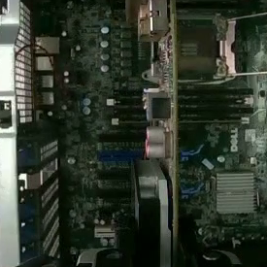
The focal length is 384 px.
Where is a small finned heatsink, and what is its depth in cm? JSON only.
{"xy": [236, 192], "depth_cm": 41.8}
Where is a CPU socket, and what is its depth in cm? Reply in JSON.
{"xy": [200, 52], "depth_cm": 41.7}
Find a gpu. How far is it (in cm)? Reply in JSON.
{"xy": [153, 199], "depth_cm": 13.3}
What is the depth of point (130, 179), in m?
0.42
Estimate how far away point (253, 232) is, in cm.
42.5
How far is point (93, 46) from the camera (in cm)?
41.6
